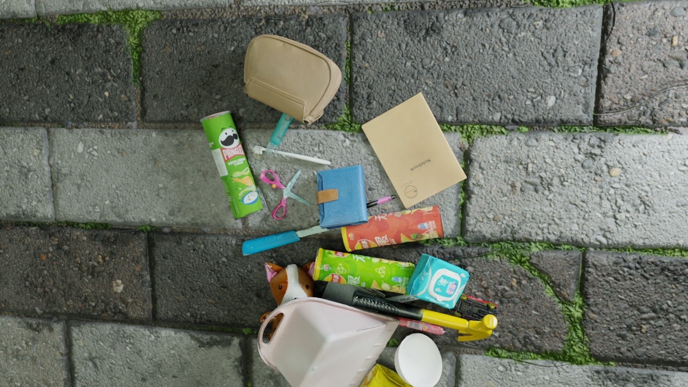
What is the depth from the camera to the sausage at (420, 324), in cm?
111.8
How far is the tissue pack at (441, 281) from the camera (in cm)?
104.1
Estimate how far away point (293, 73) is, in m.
0.985
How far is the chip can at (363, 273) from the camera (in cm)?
107.4
